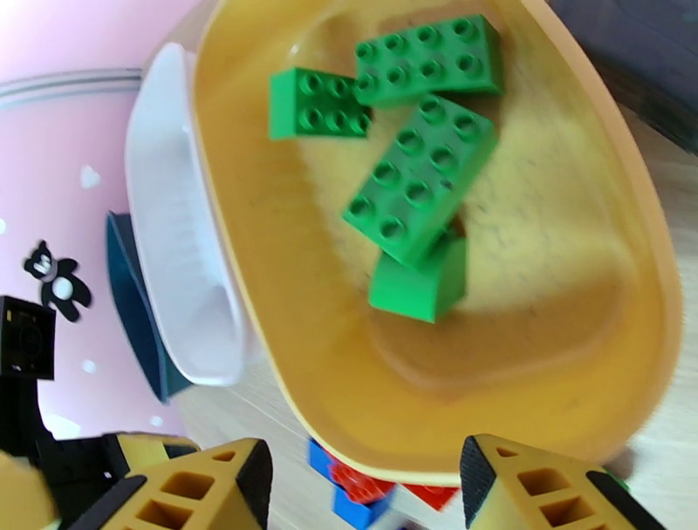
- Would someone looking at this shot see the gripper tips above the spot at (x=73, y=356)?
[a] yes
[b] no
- [b] no
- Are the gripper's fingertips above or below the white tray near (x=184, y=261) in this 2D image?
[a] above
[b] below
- [b] below
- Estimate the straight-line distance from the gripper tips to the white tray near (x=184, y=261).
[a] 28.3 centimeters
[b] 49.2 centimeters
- [a] 28.3 centimeters
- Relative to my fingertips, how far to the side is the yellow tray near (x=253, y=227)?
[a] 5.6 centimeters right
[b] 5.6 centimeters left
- [b] 5.6 centimeters left
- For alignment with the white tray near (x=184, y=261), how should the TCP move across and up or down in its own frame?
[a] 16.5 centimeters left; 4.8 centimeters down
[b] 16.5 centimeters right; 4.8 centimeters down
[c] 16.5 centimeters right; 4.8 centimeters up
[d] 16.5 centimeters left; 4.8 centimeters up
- [a] 16.5 centimeters left; 4.8 centimeters down
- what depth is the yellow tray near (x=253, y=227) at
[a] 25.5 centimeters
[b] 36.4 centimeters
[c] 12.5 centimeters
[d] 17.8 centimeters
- [d] 17.8 centimeters
